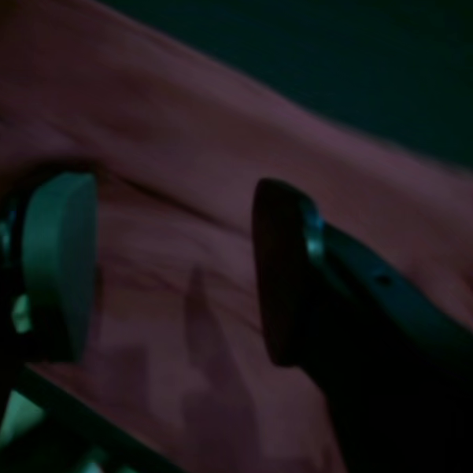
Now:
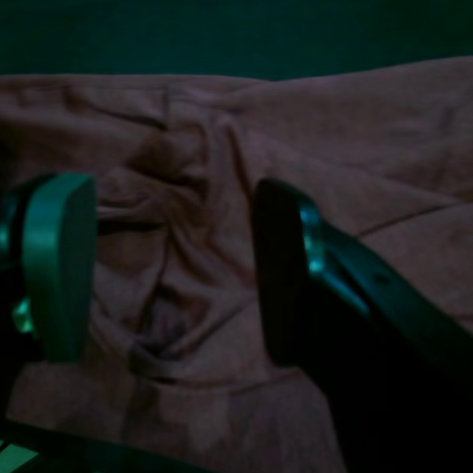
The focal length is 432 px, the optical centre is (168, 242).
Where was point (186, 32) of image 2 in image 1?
[470, 121]
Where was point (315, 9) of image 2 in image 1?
out of view
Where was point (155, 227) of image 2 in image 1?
hidden
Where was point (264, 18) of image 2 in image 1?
out of view
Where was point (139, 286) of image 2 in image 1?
hidden
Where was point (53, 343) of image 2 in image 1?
on the gripper
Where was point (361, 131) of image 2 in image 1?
out of view
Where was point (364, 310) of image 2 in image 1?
on the gripper
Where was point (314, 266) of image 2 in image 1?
on the gripper
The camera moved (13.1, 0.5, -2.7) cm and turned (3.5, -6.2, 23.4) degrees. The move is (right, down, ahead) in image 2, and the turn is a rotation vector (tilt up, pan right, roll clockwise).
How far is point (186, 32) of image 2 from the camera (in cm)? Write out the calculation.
Match in image 1: (470, 121)
Lens distortion: small
Without the rotation = (470, 121) rotated by (-3.5, 6.2, -23.4) degrees = (461, 15)
Disparity in x = 461 − 186 = 275 px
Pixels from centre = 461 − 168 = 293 px
Depth = (focal length × move right − pixels from centre × move ahead) / disparity = (432 × 13.1 − 293 × (-2.7)) / 275 = (5659.2 − (-791.1)) / 275 = 6450.3 / 275 = 23.5 cm
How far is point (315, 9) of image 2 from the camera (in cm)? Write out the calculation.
Match in image 1: out of view, so can't triangulate
Estimated depth ≈ 21.3 cm
